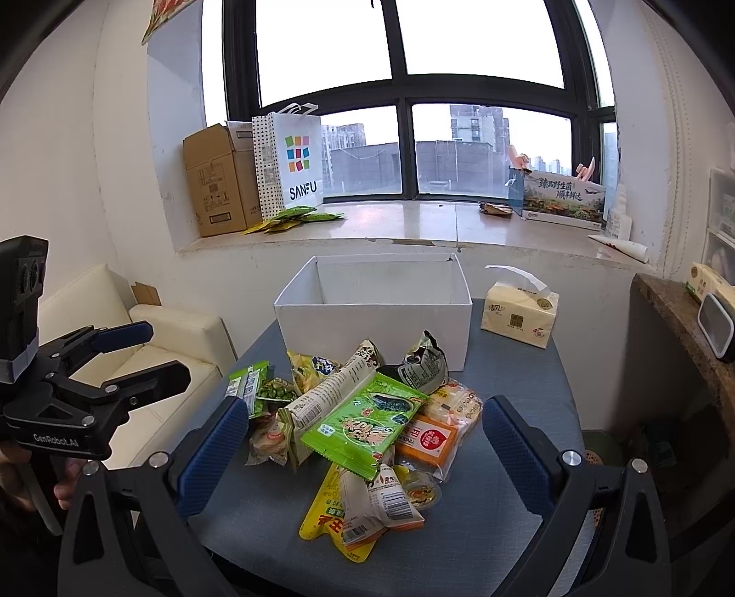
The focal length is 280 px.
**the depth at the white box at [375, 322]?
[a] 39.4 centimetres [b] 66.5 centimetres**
a

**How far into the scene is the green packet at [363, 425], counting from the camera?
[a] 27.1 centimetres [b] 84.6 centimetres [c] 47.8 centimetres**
a

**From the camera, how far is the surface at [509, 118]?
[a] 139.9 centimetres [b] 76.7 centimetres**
b

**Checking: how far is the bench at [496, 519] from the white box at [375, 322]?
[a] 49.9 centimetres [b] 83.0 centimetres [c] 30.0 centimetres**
c

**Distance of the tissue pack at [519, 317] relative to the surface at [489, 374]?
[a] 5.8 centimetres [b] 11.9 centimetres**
b

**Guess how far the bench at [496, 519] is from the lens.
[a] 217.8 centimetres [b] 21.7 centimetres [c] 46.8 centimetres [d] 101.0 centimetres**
b

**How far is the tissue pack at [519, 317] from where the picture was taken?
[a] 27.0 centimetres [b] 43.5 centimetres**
b

